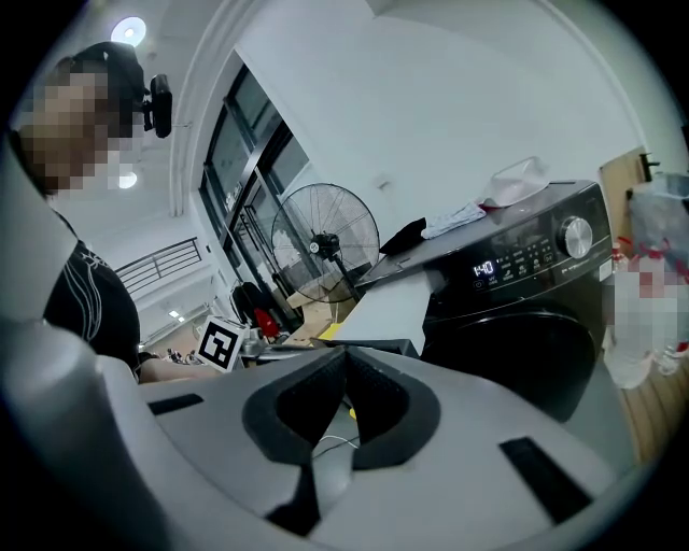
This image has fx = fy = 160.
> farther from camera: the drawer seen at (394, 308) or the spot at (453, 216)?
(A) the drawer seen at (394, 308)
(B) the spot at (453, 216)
(B) the spot at (453, 216)
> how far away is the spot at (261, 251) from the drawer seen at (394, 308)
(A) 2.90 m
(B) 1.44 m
(A) 2.90 m
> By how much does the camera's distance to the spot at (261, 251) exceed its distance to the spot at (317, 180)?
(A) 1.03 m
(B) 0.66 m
(A) 1.03 m
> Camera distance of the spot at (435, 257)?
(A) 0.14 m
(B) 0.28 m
(B) 0.28 m
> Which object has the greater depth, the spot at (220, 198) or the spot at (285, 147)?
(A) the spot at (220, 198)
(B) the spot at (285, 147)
(A) the spot at (220, 198)
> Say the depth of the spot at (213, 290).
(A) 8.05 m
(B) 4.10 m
(B) 4.10 m
